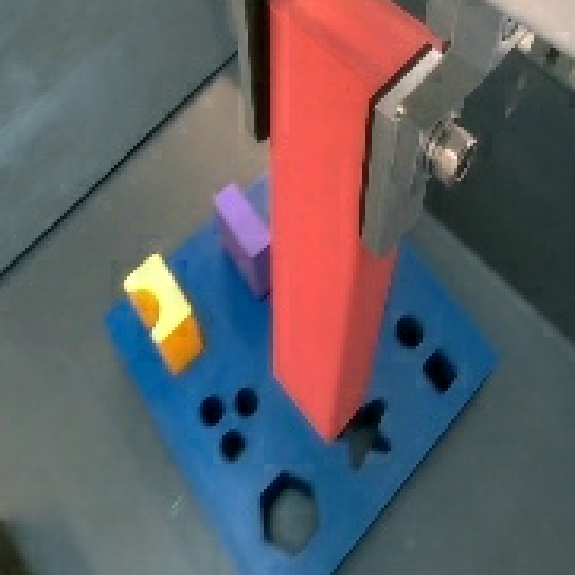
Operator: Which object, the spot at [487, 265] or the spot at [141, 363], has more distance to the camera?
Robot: the spot at [487, 265]
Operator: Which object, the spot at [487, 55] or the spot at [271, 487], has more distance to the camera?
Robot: the spot at [271, 487]
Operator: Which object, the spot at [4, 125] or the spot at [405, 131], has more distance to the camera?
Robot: the spot at [4, 125]
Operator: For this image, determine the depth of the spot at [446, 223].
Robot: 48.2 centimetres
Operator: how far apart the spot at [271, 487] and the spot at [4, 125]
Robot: 35.6 centimetres
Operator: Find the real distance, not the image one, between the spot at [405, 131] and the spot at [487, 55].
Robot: 2.0 centimetres
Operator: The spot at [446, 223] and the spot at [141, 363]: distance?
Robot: 29.9 centimetres
